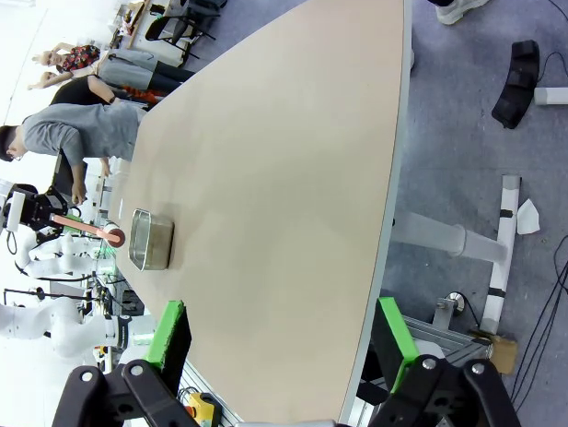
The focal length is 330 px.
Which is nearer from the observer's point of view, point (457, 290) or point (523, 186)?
point (523, 186)

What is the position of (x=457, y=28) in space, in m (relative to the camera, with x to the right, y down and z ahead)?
(0.718, -0.774, 1.103)

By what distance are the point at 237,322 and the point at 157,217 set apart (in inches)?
13.40

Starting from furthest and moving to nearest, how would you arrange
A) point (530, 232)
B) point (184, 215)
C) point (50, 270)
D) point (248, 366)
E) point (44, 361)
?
point (44, 361) → point (50, 270) → point (530, 232) → point (184, 215) → point (248, 366)

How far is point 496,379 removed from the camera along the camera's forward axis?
7.9cm

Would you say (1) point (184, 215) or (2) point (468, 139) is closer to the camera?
(1) point (184, 215)

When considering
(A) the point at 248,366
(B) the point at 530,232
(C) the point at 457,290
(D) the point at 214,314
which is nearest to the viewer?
(A) the point at 248,366

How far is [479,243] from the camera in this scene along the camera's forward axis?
74.9 centimetres

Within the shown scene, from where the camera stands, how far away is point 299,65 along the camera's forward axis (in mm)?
416

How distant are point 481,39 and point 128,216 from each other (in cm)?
149.2

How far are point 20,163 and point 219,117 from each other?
13.809 ft

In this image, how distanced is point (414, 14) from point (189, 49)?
3389mm

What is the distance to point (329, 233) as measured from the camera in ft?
1.074

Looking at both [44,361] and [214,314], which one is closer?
[214,314]

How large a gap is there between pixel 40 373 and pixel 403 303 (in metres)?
3.972

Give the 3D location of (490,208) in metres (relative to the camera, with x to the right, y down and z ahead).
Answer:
(0.686, -0.019, 0.965)

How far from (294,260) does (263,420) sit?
0.678 ft

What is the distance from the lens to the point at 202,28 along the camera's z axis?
3.544m

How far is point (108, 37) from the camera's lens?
3675mm

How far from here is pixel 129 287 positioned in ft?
6.842

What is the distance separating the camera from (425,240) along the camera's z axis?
1.828ft

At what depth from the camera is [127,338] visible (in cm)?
102.6

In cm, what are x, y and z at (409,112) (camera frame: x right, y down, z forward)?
(51.6, -41.7, 127.3)
